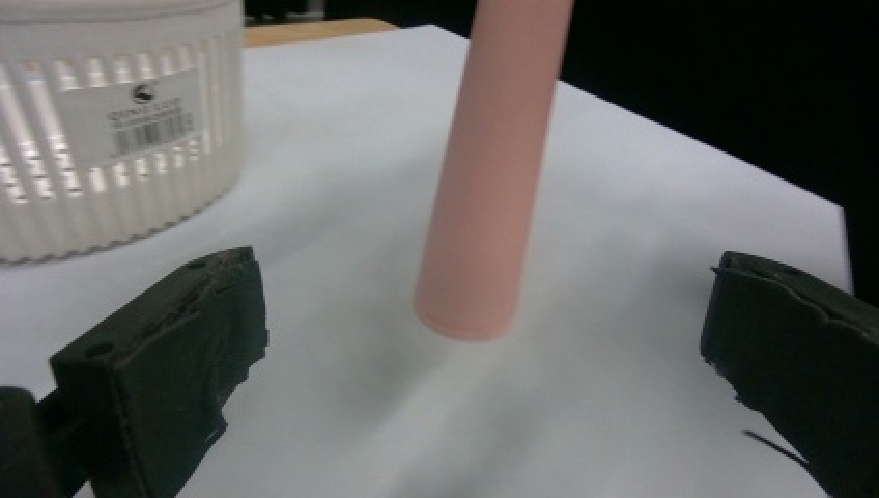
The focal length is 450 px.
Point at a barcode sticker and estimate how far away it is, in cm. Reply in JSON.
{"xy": [123, 119], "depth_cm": 16.1}
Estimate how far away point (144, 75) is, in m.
0.160
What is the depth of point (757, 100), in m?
0.509
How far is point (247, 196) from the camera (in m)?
0.240
